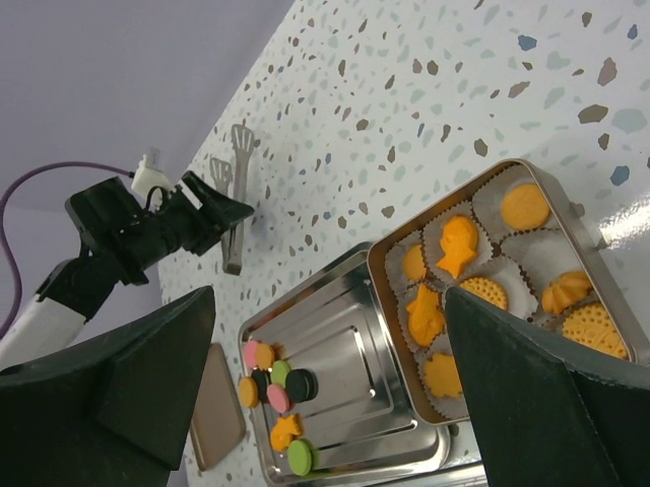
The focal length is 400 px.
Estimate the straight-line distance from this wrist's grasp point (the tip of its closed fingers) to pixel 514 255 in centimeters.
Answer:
25.4

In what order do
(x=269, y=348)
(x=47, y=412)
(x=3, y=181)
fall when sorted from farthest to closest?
(x=3, y=181)
(x=269, y=348)
(x=47, y=412)

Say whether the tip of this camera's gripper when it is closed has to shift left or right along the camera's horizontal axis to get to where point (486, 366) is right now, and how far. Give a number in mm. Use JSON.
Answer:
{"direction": "right", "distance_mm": 44}

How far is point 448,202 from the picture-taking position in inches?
14.76

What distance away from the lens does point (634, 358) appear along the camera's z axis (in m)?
0.25

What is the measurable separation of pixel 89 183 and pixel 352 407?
31.90 inches

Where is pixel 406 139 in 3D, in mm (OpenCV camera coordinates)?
(86, -129, 466)

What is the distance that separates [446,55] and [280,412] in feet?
1.69

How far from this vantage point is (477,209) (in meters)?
0.37

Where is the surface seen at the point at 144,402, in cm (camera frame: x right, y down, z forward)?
(-4.5, 3.7, 9.5)

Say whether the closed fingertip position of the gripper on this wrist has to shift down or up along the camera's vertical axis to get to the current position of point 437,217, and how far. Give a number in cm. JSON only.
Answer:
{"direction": "up", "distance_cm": 5.0}

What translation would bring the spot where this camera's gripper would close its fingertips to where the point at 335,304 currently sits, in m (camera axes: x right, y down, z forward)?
(0.005, 0.055, 0.381)

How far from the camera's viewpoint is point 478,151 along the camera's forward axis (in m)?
0.40

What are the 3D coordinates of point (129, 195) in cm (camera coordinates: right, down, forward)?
(-25.4, -6.8, 49.5)

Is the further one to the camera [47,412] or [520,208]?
[520,208]

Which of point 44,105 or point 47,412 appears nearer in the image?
point 47,412

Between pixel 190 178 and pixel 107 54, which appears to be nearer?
pixel 190 178

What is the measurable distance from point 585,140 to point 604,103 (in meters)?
0.03

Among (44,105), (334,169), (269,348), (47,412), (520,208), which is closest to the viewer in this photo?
(47,412)

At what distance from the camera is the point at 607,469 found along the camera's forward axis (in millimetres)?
65

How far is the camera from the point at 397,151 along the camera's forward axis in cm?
47.5

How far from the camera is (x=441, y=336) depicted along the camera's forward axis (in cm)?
38.6

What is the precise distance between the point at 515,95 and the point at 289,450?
523 mm

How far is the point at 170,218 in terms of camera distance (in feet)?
1.77

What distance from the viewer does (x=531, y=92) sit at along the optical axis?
0.36 m

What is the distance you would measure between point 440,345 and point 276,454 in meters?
0.35

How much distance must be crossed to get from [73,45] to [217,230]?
40.6cm
